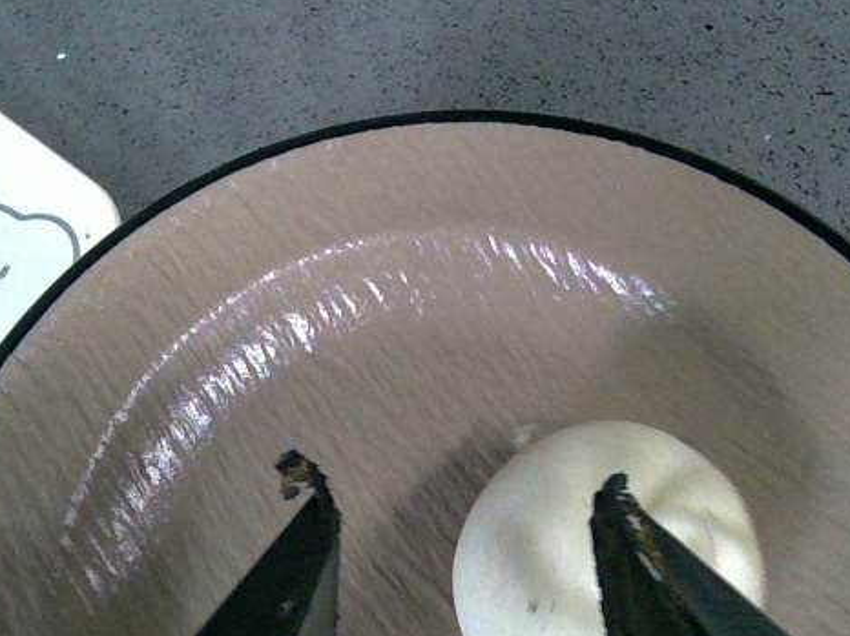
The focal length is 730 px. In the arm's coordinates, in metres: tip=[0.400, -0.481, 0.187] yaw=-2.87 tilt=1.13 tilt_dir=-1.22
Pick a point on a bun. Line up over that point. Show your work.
Bun: at (540, 613)
Spot straight below the gripper: (471, 601)
Error right in the image ≈ 0.012 m
Error up in the image ≈ -0.004 m
Image right, in the arm's axes = (cos(yaw), sin(yaw)) = (cos(-2.87), sin(-2.87)) = (-0.963, -0.268)
Image up, in the arm's axes = (-sin(yaw), cos(yaw)) = (0.268, -0.963)
Move = error right × image right + error up × image up = 0.012 × (-0.963, -0.268) + (-0.004) × (0.268, -0.963) = (-0.013, 0.001) m
New position = tip + move = (0.400, -0.481) + (-0.013, 0.001) = (0.387, -0.480) m
Distance to move = √((-0.013)² + 0.001²) = 0.013 m
Lined up before moving (within 0.02 m)? 0.013 < 0.02, so yes
